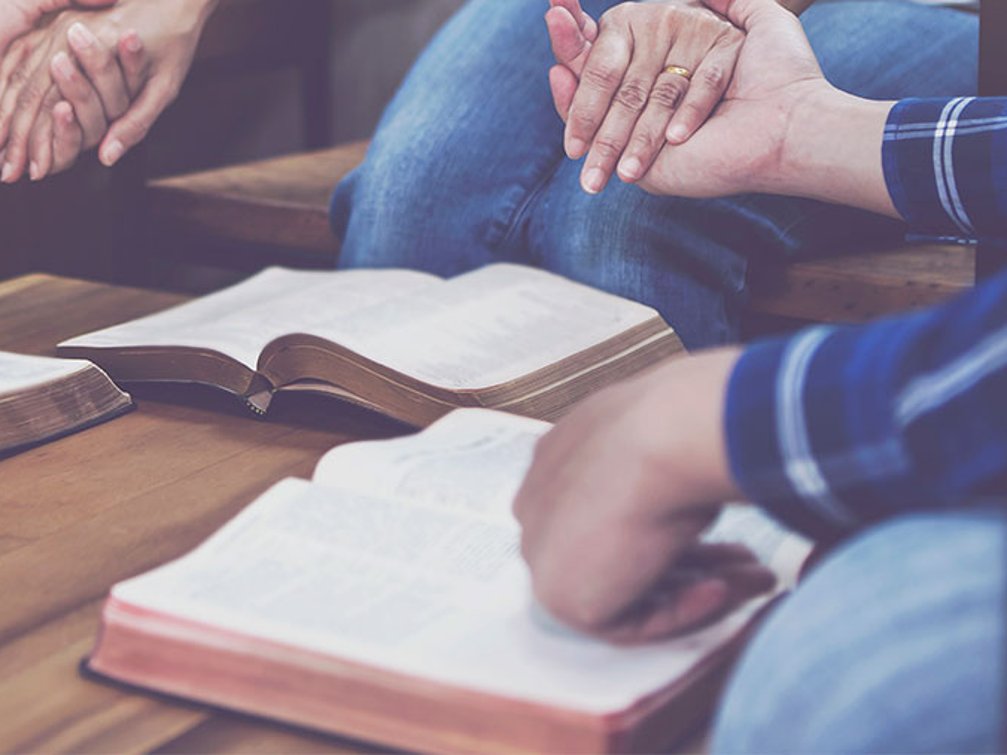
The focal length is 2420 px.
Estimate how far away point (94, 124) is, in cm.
149.9
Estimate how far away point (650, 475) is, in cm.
86.5
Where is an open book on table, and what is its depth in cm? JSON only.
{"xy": [394, 340], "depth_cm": 120.2}
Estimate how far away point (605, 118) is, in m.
1.312
